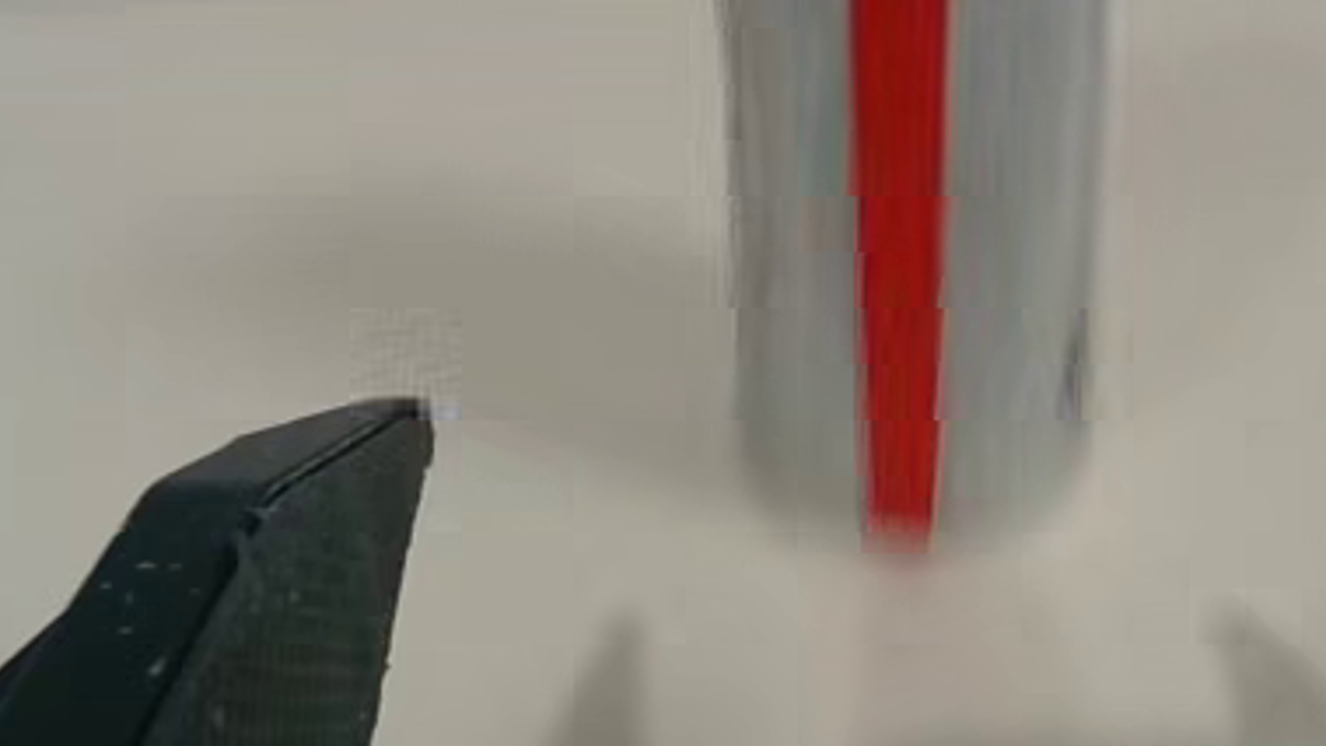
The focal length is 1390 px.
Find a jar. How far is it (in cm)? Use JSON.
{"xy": [904, 194], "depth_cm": 15.2}
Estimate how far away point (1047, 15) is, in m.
0.143
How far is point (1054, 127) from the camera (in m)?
0.153
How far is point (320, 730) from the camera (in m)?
0.080
